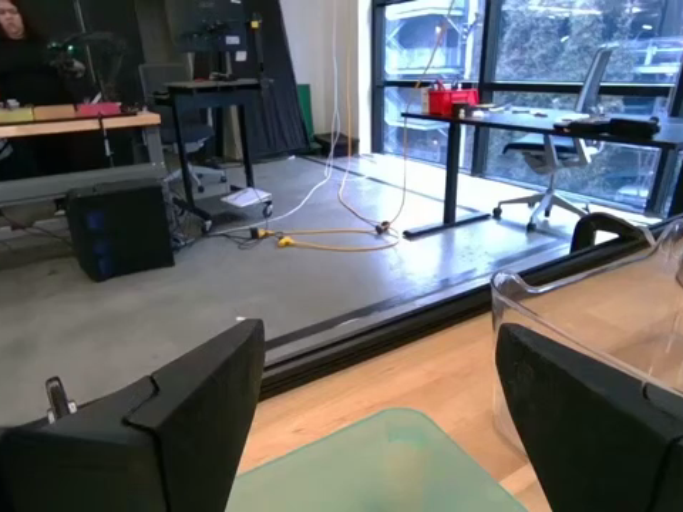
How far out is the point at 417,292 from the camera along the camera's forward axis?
233.6 centimetres

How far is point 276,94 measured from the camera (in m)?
4.971

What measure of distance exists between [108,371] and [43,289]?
99.8 centimetres

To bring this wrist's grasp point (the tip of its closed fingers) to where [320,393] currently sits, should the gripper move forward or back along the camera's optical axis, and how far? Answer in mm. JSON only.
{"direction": "forward", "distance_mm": 246}

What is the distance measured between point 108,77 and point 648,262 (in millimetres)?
2827

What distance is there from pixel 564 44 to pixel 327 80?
246.7 cm

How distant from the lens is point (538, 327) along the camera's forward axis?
0.245m

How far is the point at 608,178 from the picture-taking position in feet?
10.789

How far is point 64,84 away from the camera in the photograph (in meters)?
2.468

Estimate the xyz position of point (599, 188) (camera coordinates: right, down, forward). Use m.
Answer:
(1.879, -0.492, 3.359)

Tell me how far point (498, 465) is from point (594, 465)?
0.247 meters

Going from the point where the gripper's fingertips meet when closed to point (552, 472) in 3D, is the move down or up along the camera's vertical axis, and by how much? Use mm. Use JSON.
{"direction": "down", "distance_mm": 19}

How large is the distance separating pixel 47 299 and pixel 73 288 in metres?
0.144

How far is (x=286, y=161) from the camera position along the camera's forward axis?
5.271 metres

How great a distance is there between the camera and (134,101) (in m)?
3.089

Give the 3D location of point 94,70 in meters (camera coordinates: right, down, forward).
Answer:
(-1.341, -1.008, 2.472)

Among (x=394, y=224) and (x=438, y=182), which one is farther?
(x=438, y=182)

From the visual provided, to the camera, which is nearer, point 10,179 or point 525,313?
point 525,313

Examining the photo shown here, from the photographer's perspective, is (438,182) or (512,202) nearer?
(512,202)

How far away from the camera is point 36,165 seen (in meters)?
2.468

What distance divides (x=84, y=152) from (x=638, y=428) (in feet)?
9.616

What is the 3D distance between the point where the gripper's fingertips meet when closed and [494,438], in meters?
0.244

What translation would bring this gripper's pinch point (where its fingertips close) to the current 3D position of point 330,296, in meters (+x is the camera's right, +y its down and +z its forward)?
(-0.063, 0.184, 2.214)

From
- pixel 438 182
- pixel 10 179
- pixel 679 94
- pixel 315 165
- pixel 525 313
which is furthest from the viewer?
pixel 315 165

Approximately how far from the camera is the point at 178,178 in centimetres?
330.7

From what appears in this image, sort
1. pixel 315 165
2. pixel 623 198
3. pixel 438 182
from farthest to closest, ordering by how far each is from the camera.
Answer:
1. pixel 315 165
2. pixel 438 182
3. pixel 623 198

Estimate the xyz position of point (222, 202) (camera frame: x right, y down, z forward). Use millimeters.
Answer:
(-889, -399, 3436)
